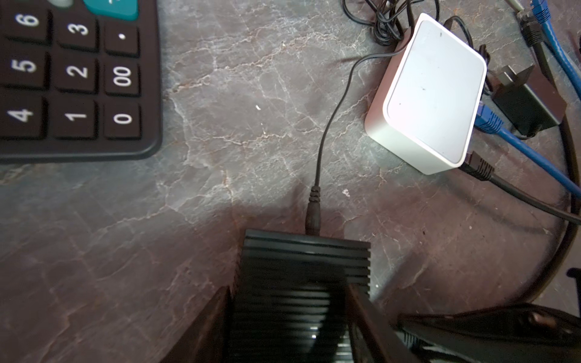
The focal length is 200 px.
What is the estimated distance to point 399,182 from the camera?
0.155 m

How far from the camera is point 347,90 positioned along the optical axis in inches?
6.28

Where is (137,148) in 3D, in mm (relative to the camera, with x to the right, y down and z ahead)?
(-73, -14, 100)

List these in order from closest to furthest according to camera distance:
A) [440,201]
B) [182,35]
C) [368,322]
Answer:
1. [368,322]
2. [182,35]
3. [440,201]

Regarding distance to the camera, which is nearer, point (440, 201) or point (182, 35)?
point (182, 35)

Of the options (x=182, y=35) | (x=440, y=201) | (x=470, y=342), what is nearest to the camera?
(x=470, y=342)

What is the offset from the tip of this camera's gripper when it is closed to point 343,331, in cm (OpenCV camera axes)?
(2.6, 1.4, 0.0)

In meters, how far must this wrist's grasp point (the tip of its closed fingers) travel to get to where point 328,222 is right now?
0.053

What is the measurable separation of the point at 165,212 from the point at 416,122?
0.541 feet

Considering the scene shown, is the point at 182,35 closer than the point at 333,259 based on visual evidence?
No

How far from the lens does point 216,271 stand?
4.32 inches

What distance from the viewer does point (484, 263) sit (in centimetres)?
16.1

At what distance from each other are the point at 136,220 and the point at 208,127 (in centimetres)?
6.1

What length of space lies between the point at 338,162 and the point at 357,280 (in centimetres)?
7.2

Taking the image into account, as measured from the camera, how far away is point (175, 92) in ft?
0.405

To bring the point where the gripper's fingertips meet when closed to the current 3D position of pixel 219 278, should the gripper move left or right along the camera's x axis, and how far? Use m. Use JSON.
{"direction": "left", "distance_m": 0.036}

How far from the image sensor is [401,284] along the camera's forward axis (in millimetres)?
138

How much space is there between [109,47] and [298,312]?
0.494 ft

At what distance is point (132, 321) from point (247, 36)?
0.561 ft

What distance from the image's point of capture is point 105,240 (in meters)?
0.100

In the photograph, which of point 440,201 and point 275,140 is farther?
point 440,201

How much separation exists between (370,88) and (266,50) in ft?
0.284

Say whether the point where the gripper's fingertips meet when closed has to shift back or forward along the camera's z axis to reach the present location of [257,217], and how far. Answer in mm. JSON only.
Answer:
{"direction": "forward", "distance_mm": 27}

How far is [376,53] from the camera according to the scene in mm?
173

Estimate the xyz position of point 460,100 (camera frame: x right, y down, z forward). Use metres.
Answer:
(0.129, -0.055, 0.152)

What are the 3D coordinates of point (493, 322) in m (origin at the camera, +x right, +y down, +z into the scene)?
(0.117, 0.076, 0.116)

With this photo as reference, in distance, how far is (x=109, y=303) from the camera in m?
0.095
